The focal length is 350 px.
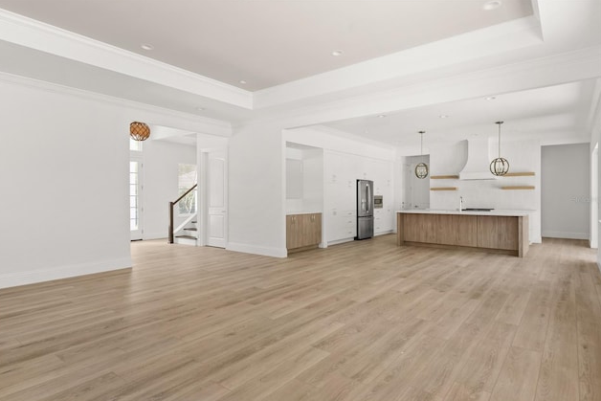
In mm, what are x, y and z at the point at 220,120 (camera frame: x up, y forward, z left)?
(1642, 7073, 1632)

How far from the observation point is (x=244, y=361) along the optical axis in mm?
2428

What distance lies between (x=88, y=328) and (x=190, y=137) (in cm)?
732

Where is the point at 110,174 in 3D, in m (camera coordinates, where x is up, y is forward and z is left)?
(0.41, 5.51, 3.03)

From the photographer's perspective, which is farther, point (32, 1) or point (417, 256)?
point (417, 256)

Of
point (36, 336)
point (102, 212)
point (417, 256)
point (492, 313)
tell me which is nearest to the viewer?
point (36, 336)

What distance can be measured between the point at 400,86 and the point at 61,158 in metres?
4.94

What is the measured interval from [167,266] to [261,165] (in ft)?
8.52

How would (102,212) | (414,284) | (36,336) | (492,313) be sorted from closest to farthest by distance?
(36,336)
(492,313)
(414,284)
(102,212)

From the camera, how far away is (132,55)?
14.5ft

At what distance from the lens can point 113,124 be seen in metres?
5.55

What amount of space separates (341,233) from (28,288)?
6.15 metres

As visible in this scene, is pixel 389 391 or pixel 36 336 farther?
pixel 36 336

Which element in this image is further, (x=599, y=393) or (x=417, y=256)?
(x=417, y=256)

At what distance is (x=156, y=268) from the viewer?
225 inches

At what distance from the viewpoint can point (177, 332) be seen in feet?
9.66

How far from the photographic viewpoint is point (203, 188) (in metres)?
8.28

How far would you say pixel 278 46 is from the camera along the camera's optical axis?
425cm

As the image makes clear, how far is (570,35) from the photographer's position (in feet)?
11.1

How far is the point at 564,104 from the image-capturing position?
6.08 m

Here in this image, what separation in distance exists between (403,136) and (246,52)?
5779 mm

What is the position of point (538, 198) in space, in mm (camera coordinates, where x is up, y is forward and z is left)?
(49, 8954, -6132)

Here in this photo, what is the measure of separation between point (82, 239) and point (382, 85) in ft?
16.1
